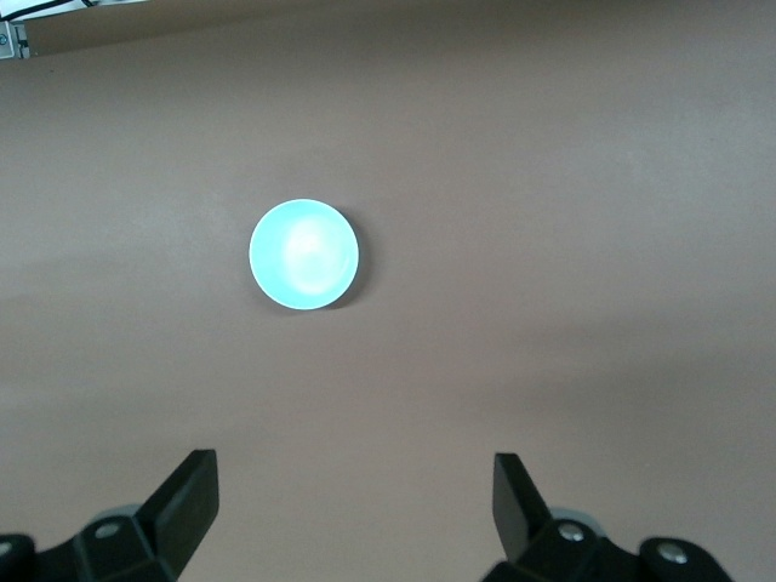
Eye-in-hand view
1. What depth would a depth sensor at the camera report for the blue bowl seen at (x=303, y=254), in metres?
0.550 m
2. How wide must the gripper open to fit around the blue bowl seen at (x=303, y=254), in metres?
0.121 m
